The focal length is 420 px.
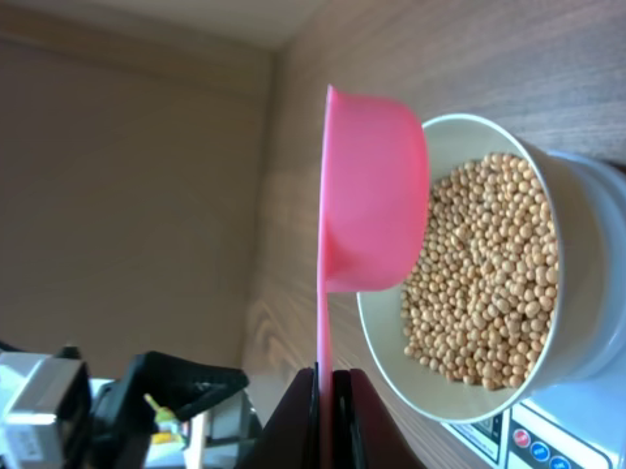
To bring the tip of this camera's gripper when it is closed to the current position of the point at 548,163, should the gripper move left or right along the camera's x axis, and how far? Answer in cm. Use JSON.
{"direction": "right", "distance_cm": 10.0}

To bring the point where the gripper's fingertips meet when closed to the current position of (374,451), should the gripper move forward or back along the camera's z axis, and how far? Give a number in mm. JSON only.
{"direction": "back", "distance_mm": 36}

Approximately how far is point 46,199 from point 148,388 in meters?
0.711

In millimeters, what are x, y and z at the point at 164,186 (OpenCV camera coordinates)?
(-314, -102, 918)

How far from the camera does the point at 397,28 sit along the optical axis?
0.470 meters

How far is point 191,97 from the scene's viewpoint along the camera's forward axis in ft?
2.953

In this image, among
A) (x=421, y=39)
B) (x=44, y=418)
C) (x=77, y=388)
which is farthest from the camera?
(x=421, y=39)

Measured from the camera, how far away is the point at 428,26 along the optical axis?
415mm

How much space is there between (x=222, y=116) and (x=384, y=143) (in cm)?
87.1

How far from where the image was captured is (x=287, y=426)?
0.066m

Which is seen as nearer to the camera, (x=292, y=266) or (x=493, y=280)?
(x=493, y=280)

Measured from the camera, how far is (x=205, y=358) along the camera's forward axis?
39.81 inches

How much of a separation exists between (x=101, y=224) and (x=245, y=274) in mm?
322

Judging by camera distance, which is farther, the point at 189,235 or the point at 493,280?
the point at 189,235

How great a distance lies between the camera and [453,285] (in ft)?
0.919

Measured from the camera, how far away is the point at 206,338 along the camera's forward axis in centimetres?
100.1

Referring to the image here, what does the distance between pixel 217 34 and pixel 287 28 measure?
0.562ft

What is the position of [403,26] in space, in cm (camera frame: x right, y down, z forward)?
(10.0, -22.9, 45.9)

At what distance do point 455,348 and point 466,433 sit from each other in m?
0.101

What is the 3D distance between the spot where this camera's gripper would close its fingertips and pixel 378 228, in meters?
0.043

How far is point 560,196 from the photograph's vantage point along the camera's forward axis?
0.172 meters

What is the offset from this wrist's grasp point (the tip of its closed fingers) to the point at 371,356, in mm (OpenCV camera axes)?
(62, 105, 385)

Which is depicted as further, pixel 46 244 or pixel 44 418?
pixel 46 244

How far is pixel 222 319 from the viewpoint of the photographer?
3.292 ft

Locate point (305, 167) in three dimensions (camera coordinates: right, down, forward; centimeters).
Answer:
(-1.1, -11.2, 71.2)

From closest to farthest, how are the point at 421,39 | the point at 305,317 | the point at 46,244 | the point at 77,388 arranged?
the point at 77,388 → the point at 421,39 → the point at 305,317 → the point at 46,244

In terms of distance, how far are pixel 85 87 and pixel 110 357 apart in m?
0.570
